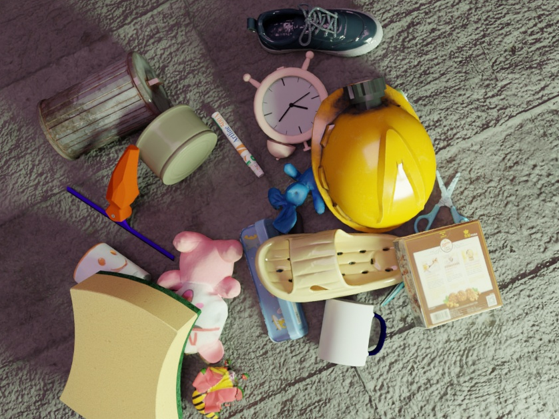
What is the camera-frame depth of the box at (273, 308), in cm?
104.5
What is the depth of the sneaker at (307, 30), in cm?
108.2
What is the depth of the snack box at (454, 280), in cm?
98.2
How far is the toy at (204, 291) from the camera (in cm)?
104.6
